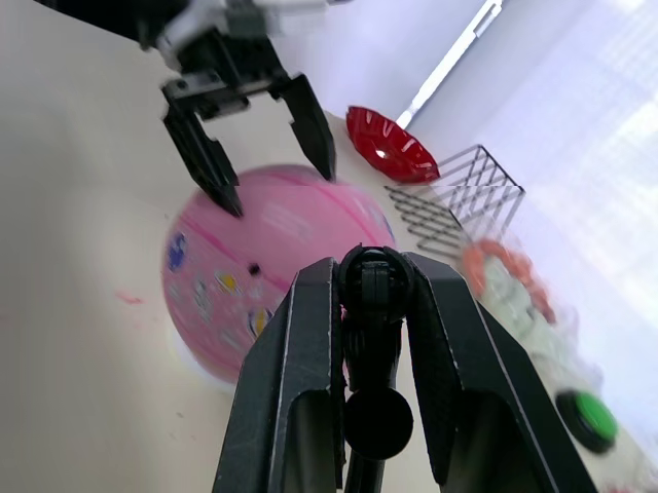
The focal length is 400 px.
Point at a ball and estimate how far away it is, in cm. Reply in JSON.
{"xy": [231, 267], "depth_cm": 25.3}
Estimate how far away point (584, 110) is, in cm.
78.2
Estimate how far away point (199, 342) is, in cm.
27.6
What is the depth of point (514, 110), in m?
0.879
